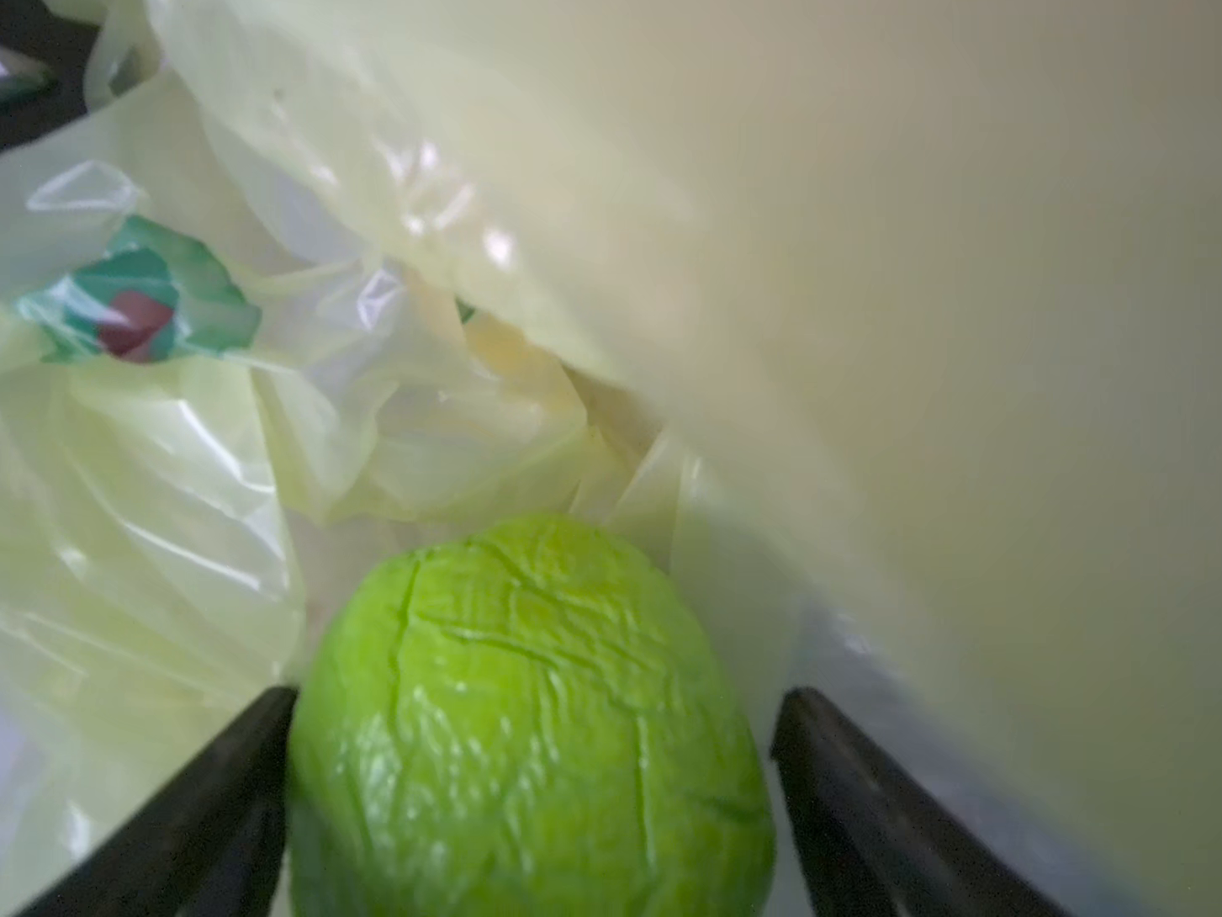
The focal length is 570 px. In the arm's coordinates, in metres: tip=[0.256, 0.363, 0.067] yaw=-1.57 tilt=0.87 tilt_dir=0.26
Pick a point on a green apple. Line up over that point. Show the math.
Green apple: at (526, 765)
Going straight down, the gripper lands at: (544, 724)
Gap right in the picture ≈ 0.006 m, after correcting for the viewing angle (in raw pixels, the point is left of the landing spot)
Gap up in the picture ≈ -0.001 m
Picture right, in the arm's axes = (cos(yaw), sin(yaw)) = (cos(-1.57), sin(-1.57)) = (0.001, -1.000)
Picture up, in the arm's axes = (-sin(yaw), cos(yaw)) = (1.000, 0.001)
Move = gap right * picture right + gap up * picture up = 0.006 * (0.001, -1.000) + (-0.001) * (1.000, 0.001) = (-0.001, -0.006) m
New position = tip + move = (0.256, 0.363) + (-0.001, -0.006) = (0.255, 0.357) m
Length of the move = sqrt((-0.001)^2 + (-0.006)^2) = 0.006 m
Lined up before the move (within 0.02 m)? 0.006 < 0.02, so yes
